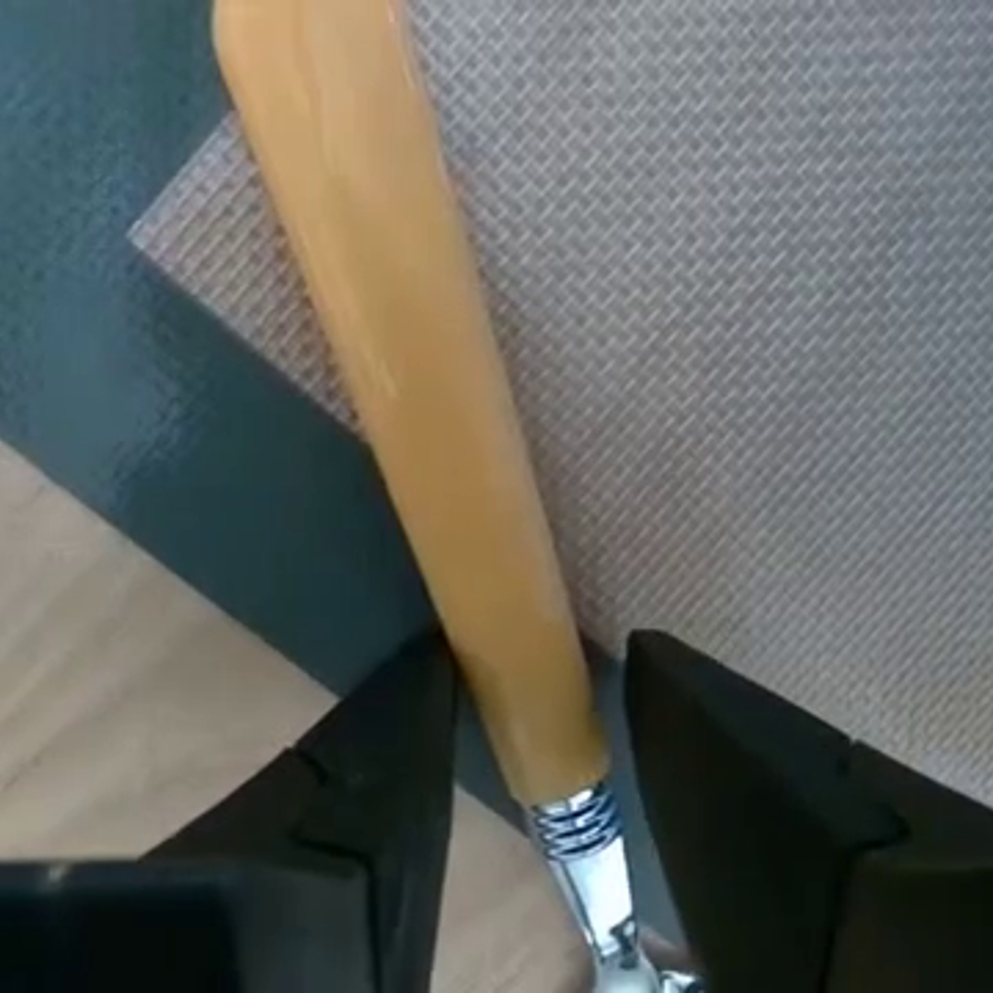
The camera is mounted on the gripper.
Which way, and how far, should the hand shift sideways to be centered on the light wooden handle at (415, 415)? Left 0.5 in
